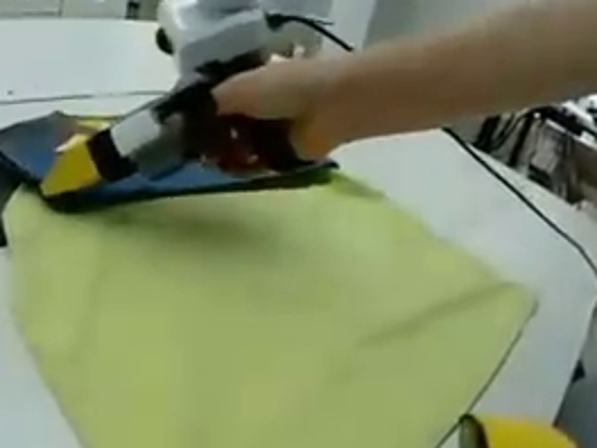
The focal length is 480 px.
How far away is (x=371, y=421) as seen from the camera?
22.5cm

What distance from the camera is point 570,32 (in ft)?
0.80

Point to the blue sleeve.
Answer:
[166, 179]

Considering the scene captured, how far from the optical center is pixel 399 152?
650mm

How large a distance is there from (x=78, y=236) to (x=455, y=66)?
0.26m

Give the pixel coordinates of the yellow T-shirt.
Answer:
(261, 333)

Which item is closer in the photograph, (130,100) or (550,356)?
(550,356)

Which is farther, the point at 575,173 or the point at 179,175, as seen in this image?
the point at 575,173

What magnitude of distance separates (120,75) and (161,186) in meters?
0.35

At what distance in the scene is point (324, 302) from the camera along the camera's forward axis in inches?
11.85

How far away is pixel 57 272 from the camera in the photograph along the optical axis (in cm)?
24.7

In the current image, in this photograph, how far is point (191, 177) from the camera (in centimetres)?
37.8

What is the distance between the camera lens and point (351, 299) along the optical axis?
312 millimetres

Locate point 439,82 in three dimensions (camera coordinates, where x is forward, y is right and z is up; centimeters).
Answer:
(27.3, 8.9, 8.4)

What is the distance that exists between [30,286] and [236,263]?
13.2cm

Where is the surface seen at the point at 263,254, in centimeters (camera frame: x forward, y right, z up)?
(32.8, -2.4, -2.1)

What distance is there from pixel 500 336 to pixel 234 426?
21.8 cm

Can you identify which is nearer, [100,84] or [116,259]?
[116,259]

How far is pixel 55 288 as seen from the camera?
0.775 feet
